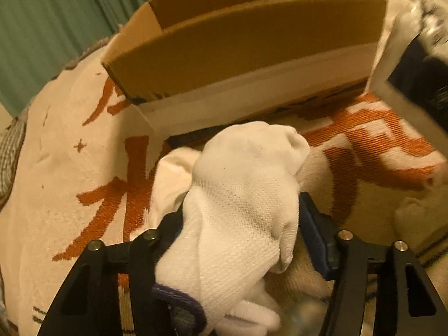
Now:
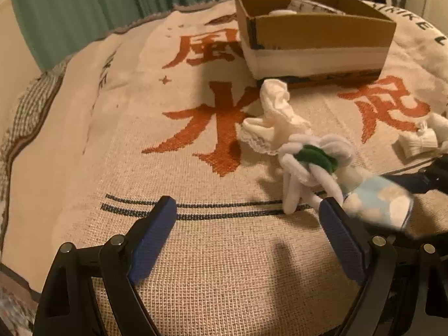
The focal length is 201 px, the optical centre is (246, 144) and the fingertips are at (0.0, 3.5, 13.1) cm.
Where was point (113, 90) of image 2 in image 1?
[40, 163]
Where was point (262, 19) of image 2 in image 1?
[120, 60]
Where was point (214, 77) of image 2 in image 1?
[131, 131]
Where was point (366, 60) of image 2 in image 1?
[338, 71]
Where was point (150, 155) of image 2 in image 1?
[59, 264]
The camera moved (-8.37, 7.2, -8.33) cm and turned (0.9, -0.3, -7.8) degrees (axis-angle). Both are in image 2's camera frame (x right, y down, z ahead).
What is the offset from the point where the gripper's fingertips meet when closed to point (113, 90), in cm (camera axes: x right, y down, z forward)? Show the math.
Same point in image 1: (40, 163)
Lens distortion: too large to triangulate
Depth by eye ≈ 25.4 cm
Right of the camera ≈ -20.7 cm
Down from the camera ≈ -8.3 cm
Offset = (right, down, depth) - fingertips = (-20.7, -8.3, 25.4) - (0.0, 3.5, 13.1) = (-20.7, -11.8, 12.3) cm
Between the fingers? no
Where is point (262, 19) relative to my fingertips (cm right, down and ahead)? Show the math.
Same point in image 1: (120, 60)
Lens distortion: too large to triangulate
Depth by eye ≈ 17.8 cm
Right of the camera ≈ 1.6 cm
Down from the camera ≈ -12.9 cm
Offset = (right, down, depth) - fingertips = (1.6, -12.9, 17.8) - (0.0, 3.5, 13.1) = (1.6, -16.4, 4.7) cm
Between the fingers? no
